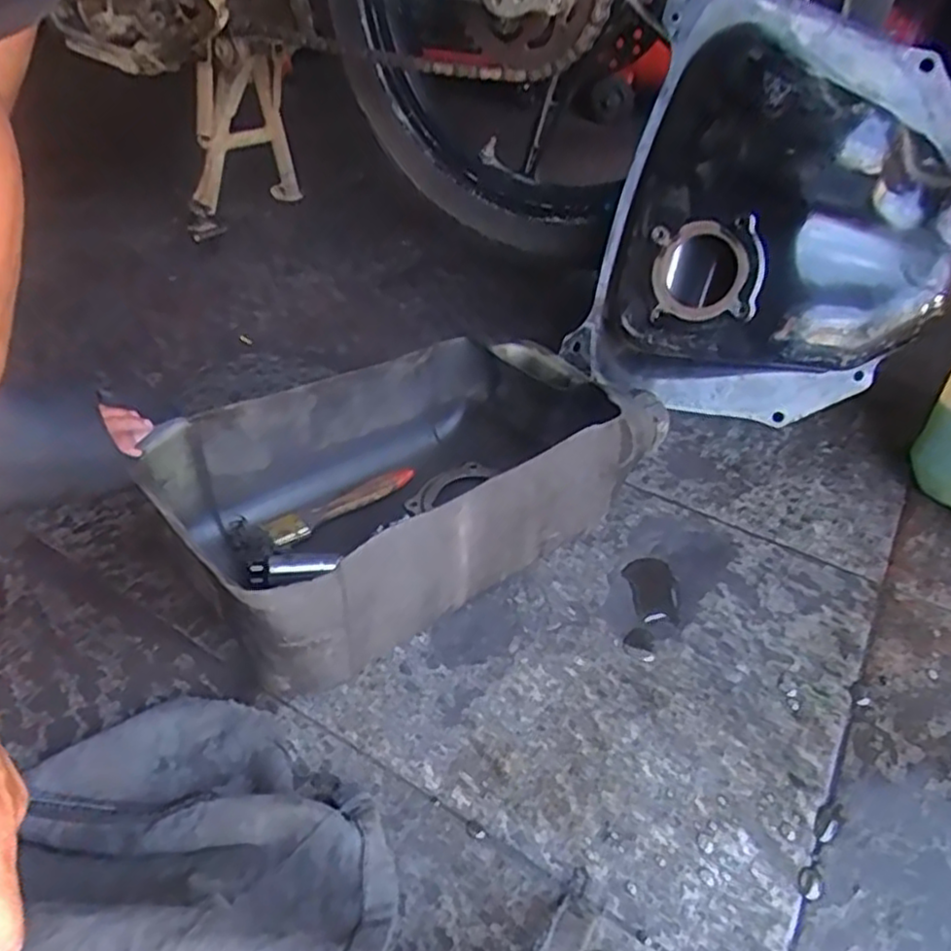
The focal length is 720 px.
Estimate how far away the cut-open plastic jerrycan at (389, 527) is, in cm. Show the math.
Endpoints: (245, 651), (652, 397)
Physical span ≈ 32.8 cm
Span in pixels = √((652 − 245)² + (651 − 397)²) = 480 px
Distance from the camera = focal length × physical span / span in pixels = 720 × 32.8 / 480 = 49.2 cm
